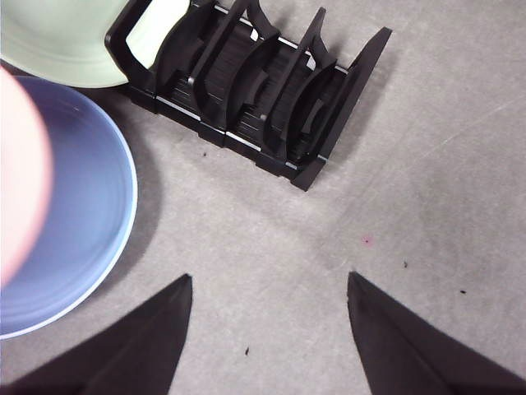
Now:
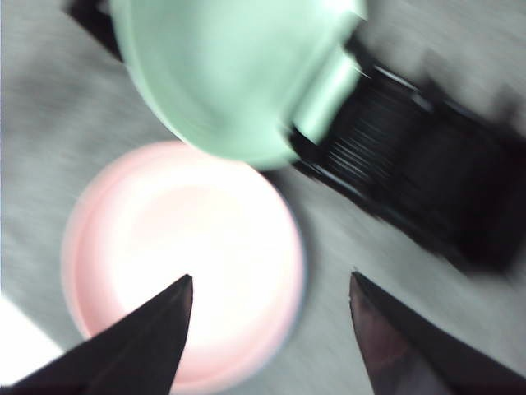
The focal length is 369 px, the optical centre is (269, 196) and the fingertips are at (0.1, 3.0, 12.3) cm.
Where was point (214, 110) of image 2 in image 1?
[33, 28]
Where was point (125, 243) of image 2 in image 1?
out of view
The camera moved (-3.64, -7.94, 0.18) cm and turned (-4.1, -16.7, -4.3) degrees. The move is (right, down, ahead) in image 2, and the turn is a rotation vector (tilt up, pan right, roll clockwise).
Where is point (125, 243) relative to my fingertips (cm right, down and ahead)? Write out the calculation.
Match in image 1: out of view, so can't triangulate
Depth by eye ≈ 34.7 cm
Right of the camera = (x − centre x) × depth / focal length = (125 − 269) × 34.7 / 369 = -13.5 cm
Down from the camera = (y − centre y) × depth / focal length = (243 − 196) × 34.7 / 369 = 4.4 cm
Offset = (right, down, depth) − fingertips = (-13.5, 4.4, 34.7) − (0.1, 3.0, 12.3) = (-13.6, 1.4, 22.4) cm
Would closing now pinch that exact spot? no
